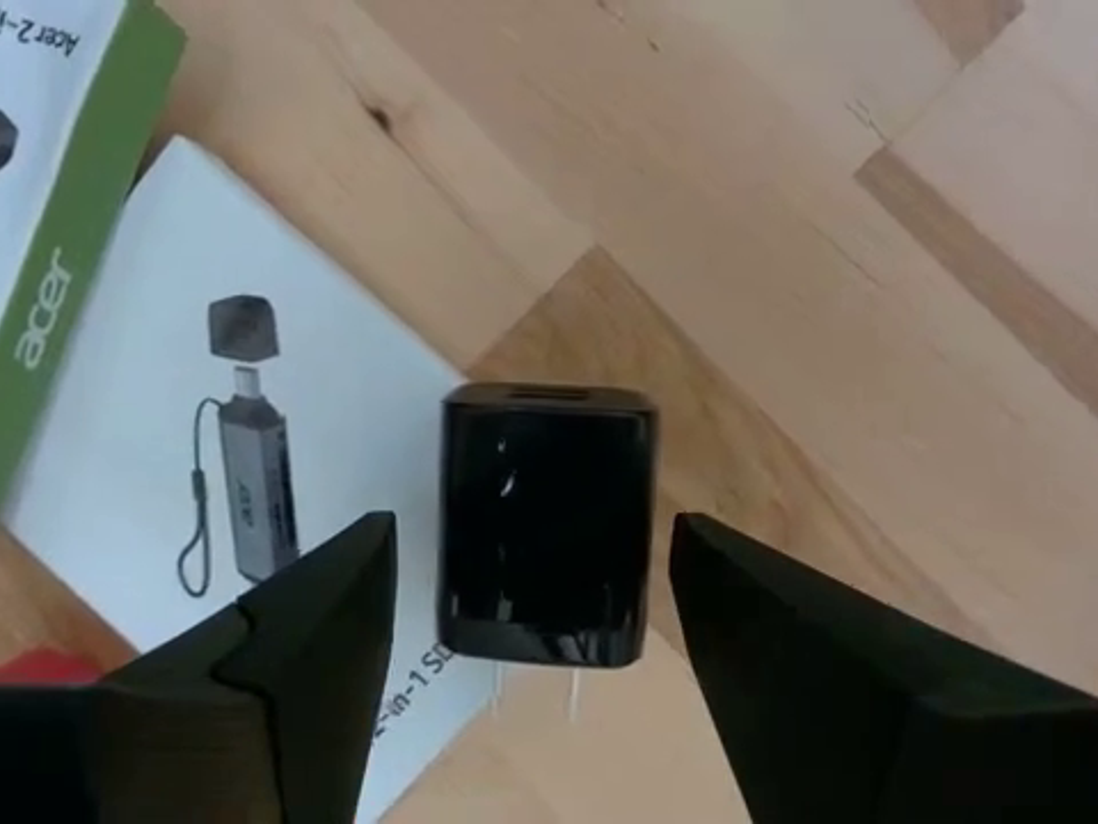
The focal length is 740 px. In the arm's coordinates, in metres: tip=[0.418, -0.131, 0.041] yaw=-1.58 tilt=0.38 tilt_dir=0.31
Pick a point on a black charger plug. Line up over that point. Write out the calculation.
Black charger plug: at (547, 532)
Going straight down, the gripper lands at: (540, 548)
Error right in the image ≈ 0.001 m
Error up in the image ≈ 0.003 m
Image right, in the arm's axes = (cos(yaw), sin(yaw)) = (cos(-1.58), sin(-1.58)) = (-0.009, -1.000)
Image up, in the arm's axes = (-sin(yaw), cos(yaw)) = (1.000, -0.009)
Move = error right * image right + error up * image up = 0.001 * (-0.009, -1.000) + 0.003 * (1.000, -0.009) = (0.003, -0.001) m
New position = tip + move = (0.418, -0.131) + (0.003, -0.001) = (0.421, -0.132) m
Length of the move = sqrt(0.003^2 + (-0.001)^2) = 0.003 m
Lined up to begin with (within 0.02 m)? 0.003 < 0.02, so yes
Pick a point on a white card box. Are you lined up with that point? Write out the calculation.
White card box: at (229, 436)
Going straight down, the gripper lands at: (540, 548)
Error right in the image ≈ -0.059 m
Error up in the image ≈ 0.016 m
Image right, in the arm's axes = (cos(yaw), sin(yaw)) = (cos(-1.58), sin(-1.58)) = (-0.009, -1.000)
Image up, in the arm's axes = (-sin(yaw), cos(yaw)) = (1.000, -0.009)
Move = error right * image right + error up * image up = -0.059 * (-0.009, -1.000) + 0.016 * (1.000, -0.009) = (0.017, 0.059) m
New position = tip + move = (0.418, -0.131) + (0.017, 0.059) = (0.435, -0.072) m
Length of the move = sqrt(0.017^2 + 0.059^2) = 0.061 m
Lined up (within 0.02 m)? 0.061 >= 0.02, so no
